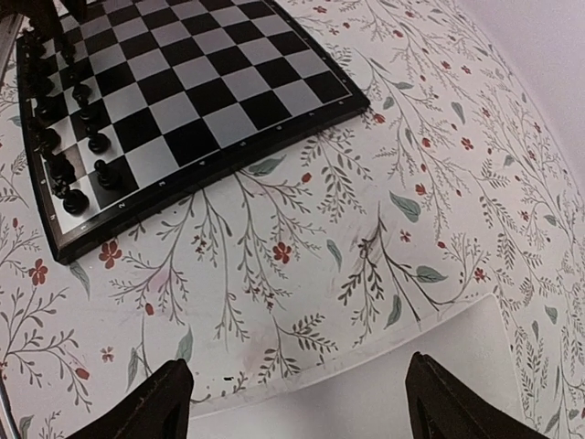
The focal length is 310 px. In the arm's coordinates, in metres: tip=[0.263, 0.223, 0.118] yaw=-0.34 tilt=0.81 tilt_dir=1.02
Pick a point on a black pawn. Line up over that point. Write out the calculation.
Black pawn: pixel (108, 177)
Spot straight below the gripper: (263, 351)
Error right in the picture ≈ -0.110 m
Error up in the picture ≈ 0.107 m
Picture right, in the arm's axes = (cos(yaw), sin(yaw)) = (cos(-0.34), sin(-0.34)) = (0.943, -0.333)
Picture up, in the arm's axes = (-sin(yaw), cos(yaw)) = (0.333, 0.943)
Move = error right × picture right + error up × picture up = -0.110 × (0.943, -0.333) + 0.107 × (0.333, 0.943) = (-0.068, 0.138) m
Goal = tip + move = (0.263, 0.223) + (-0.068, 0.138) = (0.195, 0.361) m
Length of the move = √((-0.068)² + 0.138²) = 0.154 m
Lined up to begin with (within 0.02 m)? 0.154 ≥ 0.02, so no
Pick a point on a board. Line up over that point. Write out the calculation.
Board: pixel (206, 86)
Spot straight below the gripper: (263, 351)
Error right in the picture ≈ -0.051 m
Error up in the picture ≈ 0.196 m
Picture right, in the arm's axes = (cos(yaw), sin(yaw)) = (cos(-0.34), sin(-0.34)) = (0.943, -0.333)
Picture up, in the arm's axes = (-sin(yaw), cos(yaw)) = (0.333, 0.943)
Move = error right × picture right + error up × picture up = -0.051 × (0.943, -0.333) + 0.196 × (0.333, 0.943) = (0.017, 0.202) m
Goal = tip + move = (0.263, 0.223) + (0.017, 0.202) = (0.280, 0.425) m
Length of the move = √(0.017² + 0.202²) = 0.203 m
Lined up to begin with (within 0.02 m)? 0.203 ≥ 0.02, so no
